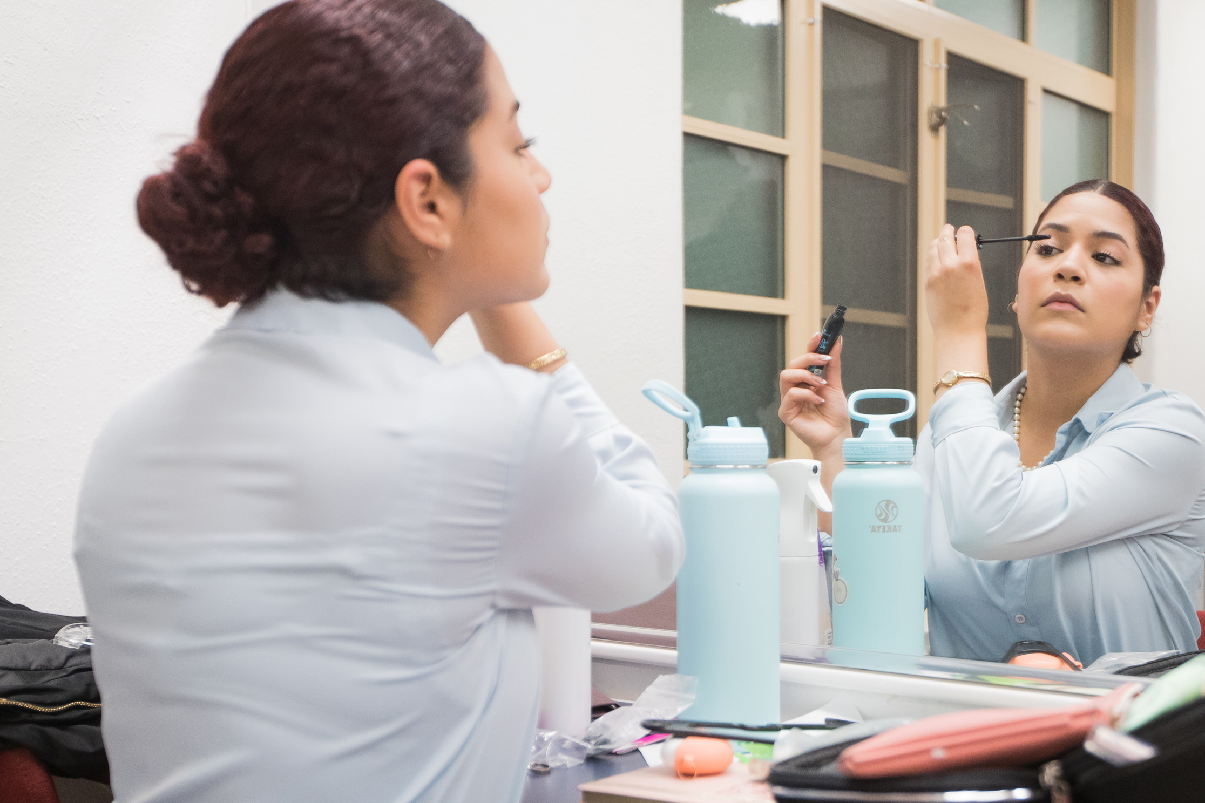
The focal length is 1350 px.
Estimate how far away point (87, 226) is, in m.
1.61
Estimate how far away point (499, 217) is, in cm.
95.8
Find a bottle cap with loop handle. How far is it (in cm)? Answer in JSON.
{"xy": [710, 436], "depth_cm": 119.6}
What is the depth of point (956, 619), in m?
1.46
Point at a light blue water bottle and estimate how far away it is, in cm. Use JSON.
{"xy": [728, 567], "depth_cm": 117.6}
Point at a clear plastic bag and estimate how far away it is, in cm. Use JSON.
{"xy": [642, 709], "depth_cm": 122.1}
